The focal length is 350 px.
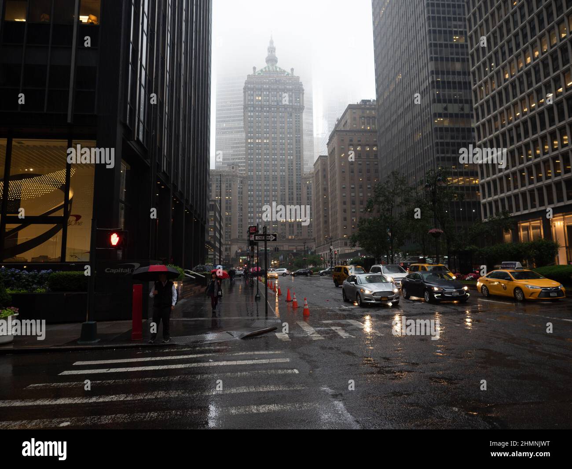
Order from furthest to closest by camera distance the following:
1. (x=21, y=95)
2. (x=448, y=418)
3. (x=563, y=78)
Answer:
(x=563, y=78)
(x=21, y=95)
(x=448, y=418)

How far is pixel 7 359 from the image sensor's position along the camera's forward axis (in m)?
8.32

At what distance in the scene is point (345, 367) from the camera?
22.7ft

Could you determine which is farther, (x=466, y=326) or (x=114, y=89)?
(x=114, y=89)

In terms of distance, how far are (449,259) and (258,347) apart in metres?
33.2

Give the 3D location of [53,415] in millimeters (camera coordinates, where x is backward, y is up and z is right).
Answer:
(-4699, -2425, -3118)

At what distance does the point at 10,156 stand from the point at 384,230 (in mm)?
41451

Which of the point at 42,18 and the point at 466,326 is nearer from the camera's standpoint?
the point at 466,326

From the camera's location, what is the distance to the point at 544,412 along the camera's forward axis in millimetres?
4418

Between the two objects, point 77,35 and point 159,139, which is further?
point 159,139

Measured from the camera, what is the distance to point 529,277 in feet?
56.8

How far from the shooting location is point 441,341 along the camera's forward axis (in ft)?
29.7

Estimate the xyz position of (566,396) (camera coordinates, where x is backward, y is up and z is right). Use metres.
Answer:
(-4.96, -2.30, 3.97)

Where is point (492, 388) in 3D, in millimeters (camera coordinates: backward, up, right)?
(-5426, -2377, 3198)

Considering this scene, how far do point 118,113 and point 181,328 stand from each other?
37.5 ft

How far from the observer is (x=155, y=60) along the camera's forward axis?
78.9 ft

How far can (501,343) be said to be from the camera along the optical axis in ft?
27.9

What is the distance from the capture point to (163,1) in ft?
86.2

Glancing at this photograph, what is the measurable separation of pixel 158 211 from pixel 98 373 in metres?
23.2

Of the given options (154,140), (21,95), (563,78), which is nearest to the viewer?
(21,95)

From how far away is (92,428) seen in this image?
4219 mm

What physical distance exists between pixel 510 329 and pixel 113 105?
18.7 meters

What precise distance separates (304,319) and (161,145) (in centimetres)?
1850
